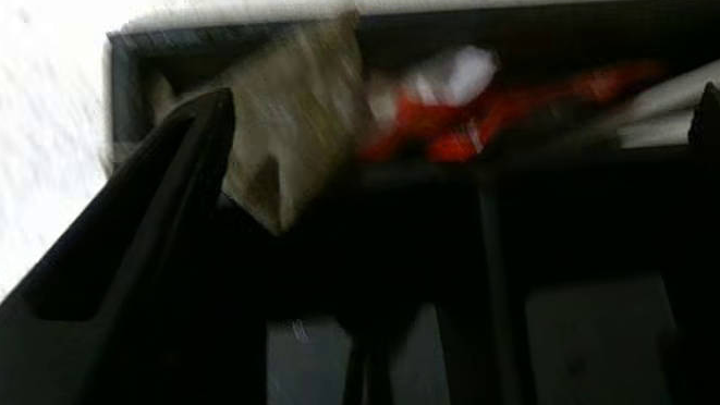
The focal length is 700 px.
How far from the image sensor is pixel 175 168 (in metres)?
0.103

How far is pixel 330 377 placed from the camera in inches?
8.56

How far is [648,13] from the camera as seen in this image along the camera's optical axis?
167 millimetres

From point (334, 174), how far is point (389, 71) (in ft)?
0.098

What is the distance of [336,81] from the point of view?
14.8 cm

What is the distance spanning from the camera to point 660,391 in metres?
0.222

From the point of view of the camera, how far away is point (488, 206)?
0.162 metres

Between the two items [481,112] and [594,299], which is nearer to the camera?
[481,112]

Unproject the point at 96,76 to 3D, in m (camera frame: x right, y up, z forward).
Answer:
(-0.093, 0.045, 0.251)

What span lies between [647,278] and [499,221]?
94 millimetres

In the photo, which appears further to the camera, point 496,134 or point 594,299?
point 594,299

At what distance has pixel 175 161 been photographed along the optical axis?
10.4cm

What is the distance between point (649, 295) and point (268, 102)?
0.493ft

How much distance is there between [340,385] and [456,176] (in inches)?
3.47

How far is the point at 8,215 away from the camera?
23.4 centimetres

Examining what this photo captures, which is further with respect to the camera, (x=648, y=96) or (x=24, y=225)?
(x=24, y=225)

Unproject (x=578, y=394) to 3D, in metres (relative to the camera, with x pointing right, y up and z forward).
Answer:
(0.069, -0.060, 0.220)
